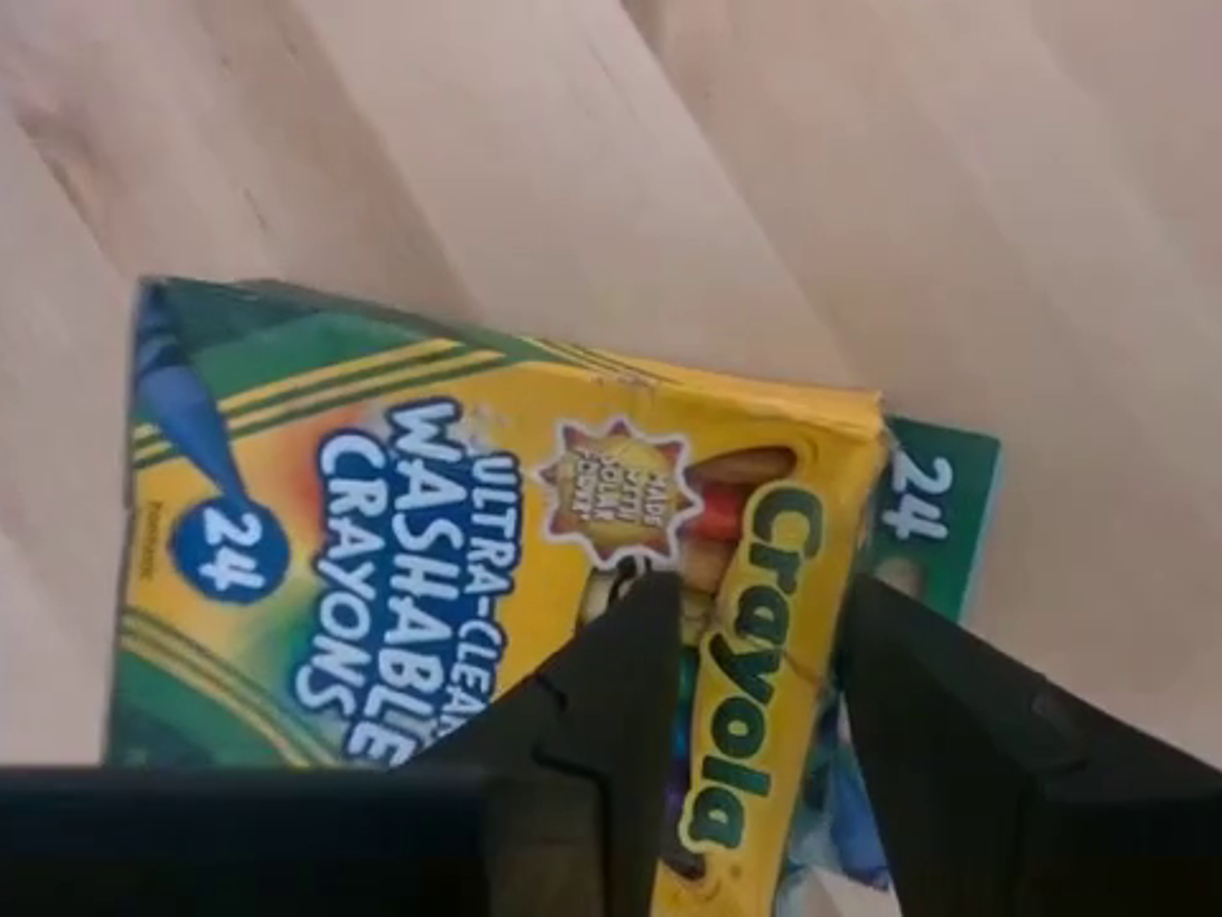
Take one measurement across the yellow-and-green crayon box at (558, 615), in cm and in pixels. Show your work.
Physical size ≈ 9.5 cm
Endpoints: (130, 537), (827, 664)
Apparent size = sqrt((827 - 130)^2 + (664 - 537)^2) = 708 px
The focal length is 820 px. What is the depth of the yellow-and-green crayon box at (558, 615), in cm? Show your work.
Depth = focal length * physical size / apparent size = 820 * 9.5 / 708 = 11.0 cm
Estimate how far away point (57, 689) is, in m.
0.146
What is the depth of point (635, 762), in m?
0.074
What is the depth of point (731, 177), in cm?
11.8
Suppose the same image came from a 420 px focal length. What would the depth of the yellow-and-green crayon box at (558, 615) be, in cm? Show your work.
Depth = focal length * physical size / apparent size = 420 * 9.5 / 708 = 5.6 cm
